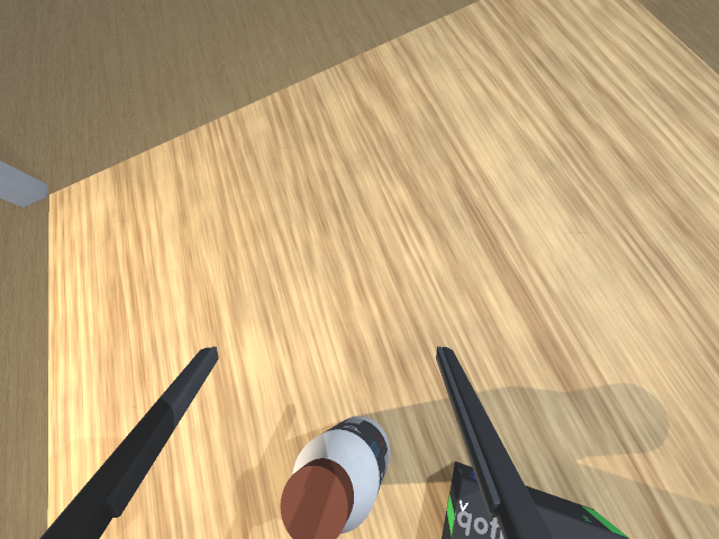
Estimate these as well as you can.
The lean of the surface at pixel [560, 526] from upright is 90 degrees.
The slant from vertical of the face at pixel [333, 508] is 90 degrees.
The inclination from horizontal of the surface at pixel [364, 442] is 89 degrees.
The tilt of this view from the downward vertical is 21 degrees.
